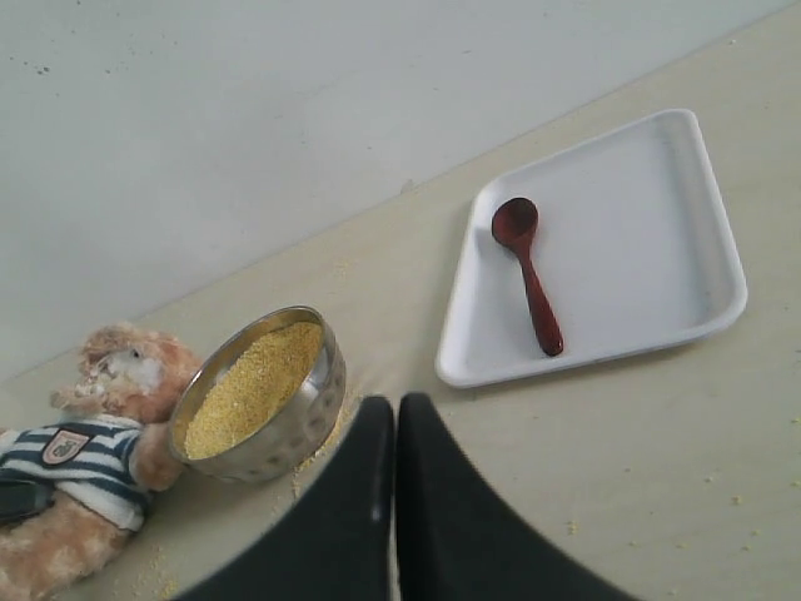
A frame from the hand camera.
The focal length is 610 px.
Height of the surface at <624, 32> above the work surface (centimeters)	5.0
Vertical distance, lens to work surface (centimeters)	26.9
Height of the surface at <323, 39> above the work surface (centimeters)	18.9
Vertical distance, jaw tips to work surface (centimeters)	19.1
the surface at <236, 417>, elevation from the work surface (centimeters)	3.8
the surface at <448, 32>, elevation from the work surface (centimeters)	13.3
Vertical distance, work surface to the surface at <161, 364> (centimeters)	7.0
